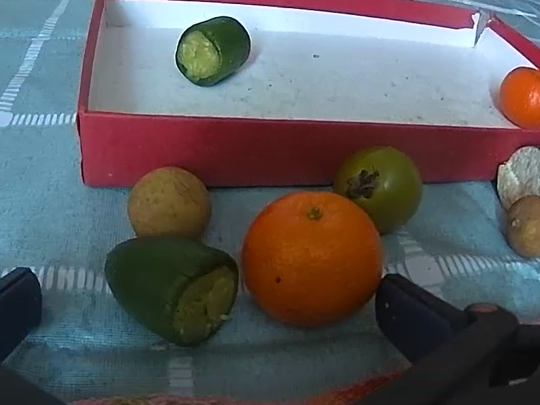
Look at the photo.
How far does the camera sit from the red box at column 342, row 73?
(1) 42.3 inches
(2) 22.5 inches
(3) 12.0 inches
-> (3) 12.0 inches
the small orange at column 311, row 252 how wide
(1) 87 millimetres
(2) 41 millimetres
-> (2) 41 millimetres
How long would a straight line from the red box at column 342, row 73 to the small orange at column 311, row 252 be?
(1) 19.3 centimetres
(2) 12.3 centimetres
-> (1) 19.3 centimetres
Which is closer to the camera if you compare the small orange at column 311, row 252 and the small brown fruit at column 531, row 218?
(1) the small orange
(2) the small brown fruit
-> (1) the small orange
